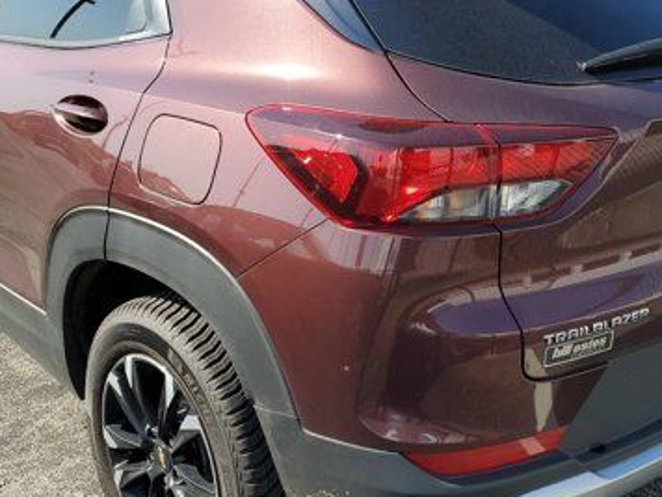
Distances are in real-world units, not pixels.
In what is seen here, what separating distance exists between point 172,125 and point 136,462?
984 mm

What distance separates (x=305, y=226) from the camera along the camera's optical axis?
6.29ft

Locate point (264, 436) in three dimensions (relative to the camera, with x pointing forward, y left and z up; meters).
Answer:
(2.12, 0.15, -0.41)

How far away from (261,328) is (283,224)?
24 cm

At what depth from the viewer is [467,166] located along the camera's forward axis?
73.3 inches

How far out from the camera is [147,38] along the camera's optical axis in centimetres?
238

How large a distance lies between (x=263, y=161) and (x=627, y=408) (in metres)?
0.97

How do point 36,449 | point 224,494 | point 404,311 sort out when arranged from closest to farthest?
1. point 404,311
2. point 224,494
3. point 36,449

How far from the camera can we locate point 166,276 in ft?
7.28

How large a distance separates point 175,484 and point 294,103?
1074 mm

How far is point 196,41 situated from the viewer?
2.25 metres

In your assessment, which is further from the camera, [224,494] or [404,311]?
[224,494]

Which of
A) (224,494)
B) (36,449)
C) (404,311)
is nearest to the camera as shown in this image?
(404,311)

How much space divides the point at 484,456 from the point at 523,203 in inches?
20.6

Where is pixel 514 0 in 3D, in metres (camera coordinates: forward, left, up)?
(2.12, -0.40, 0.55)

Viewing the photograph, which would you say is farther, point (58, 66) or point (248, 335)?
point (58, 66)

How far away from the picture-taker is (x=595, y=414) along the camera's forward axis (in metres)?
2.08

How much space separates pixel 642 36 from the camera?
2265 millimetres

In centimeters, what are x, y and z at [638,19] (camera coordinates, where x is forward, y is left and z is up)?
(231, -74, 55)

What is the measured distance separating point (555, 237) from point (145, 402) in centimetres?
117

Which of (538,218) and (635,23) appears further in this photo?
(635,23)

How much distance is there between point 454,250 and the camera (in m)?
1.86

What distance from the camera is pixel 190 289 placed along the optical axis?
7.09 feet
